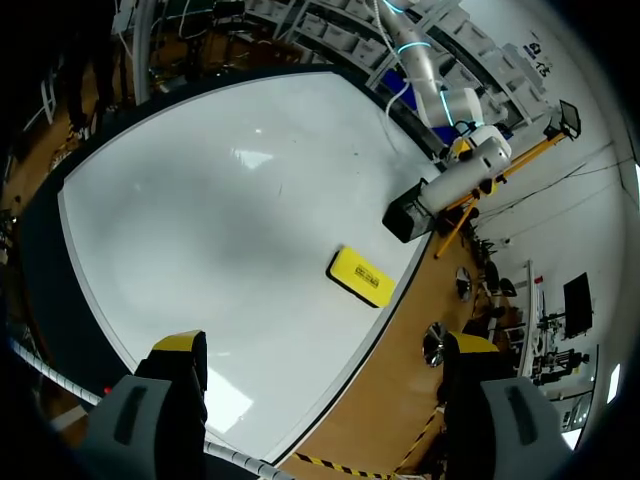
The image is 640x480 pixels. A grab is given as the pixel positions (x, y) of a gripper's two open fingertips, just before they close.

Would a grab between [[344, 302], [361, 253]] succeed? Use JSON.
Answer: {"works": true}

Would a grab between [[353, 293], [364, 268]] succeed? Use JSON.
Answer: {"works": false, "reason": "too_narrow"}

